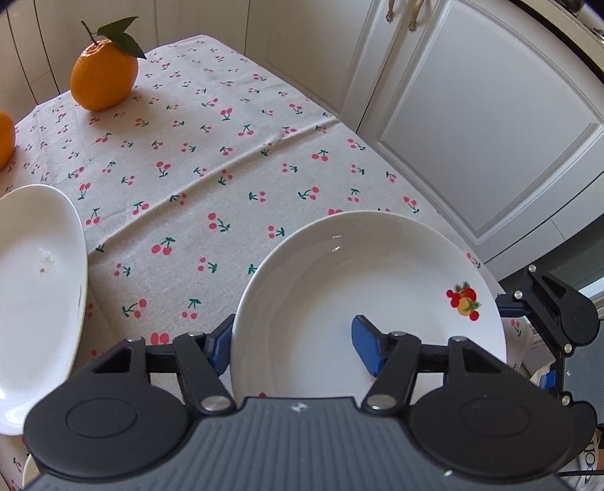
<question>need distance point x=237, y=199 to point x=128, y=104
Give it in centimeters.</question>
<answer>They're about 19.3 centimeters apart.</answer>
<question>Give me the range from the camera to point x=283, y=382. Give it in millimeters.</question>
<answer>I'd estimate 135 millimeters.</answer>
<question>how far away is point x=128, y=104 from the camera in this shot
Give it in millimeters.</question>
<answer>Its depth is about 237 millimeters.</answer>
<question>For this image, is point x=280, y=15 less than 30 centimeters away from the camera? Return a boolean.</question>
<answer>false</answer>
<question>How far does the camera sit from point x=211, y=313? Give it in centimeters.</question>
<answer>16.5 centimeters from the camera.</answer>
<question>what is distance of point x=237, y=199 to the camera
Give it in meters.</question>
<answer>Roughly 0.205 meters.</answer>
